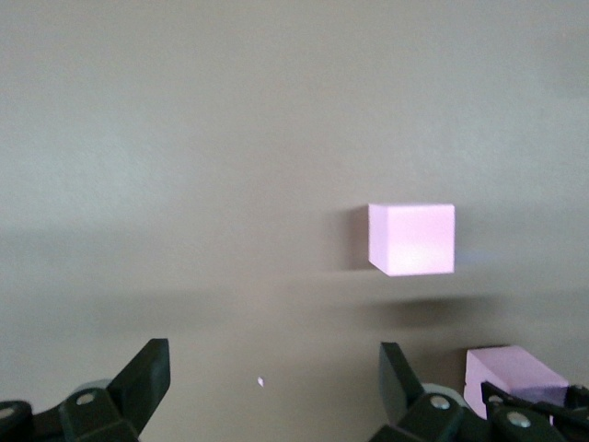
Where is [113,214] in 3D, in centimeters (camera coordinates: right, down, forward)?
(-18.0, -1.1, 34.7)

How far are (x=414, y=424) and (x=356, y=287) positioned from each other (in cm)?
27.6

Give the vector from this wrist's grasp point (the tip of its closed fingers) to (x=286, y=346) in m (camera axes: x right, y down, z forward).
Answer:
(-0.001, 0.062, 0.200)

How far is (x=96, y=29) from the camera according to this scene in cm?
33.9

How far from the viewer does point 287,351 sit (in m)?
0.36

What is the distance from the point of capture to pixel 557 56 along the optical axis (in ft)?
1.22

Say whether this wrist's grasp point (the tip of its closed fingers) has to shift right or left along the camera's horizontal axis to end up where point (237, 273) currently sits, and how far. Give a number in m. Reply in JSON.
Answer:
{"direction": "left", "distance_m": 0.049}

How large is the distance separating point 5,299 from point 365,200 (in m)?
0.37

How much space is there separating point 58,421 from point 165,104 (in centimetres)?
30.7

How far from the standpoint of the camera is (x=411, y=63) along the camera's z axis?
0.36 m

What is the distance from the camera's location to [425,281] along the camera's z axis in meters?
0.37

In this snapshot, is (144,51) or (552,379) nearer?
(552,379)

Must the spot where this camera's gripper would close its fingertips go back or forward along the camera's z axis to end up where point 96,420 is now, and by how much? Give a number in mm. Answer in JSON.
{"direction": "back", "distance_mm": 70}

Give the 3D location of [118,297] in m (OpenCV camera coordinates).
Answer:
(-0.177, 0.072, 0.351)

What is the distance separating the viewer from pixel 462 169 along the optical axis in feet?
1.22

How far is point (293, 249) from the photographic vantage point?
36.1 centimetres

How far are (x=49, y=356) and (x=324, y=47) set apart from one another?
410 millimetres

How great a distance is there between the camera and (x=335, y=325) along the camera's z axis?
36.7 centimetres

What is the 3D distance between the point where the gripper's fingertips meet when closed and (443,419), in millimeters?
84

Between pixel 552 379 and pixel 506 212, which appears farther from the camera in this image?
pixel 506 212

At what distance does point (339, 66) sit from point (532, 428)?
0.34 m

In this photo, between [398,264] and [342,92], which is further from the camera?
[342,92]

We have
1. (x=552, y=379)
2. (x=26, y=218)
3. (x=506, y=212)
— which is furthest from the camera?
(x=506, y=212)

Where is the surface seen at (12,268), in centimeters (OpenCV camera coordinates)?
(-27.6, 4.2, 34.2)

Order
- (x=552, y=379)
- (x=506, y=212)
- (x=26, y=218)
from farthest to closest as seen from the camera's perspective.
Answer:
(x=506, y=212) > (x=26, y=218) > (x=552, y=379)

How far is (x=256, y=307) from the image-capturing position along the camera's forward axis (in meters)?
0.36

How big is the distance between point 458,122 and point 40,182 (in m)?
0.42
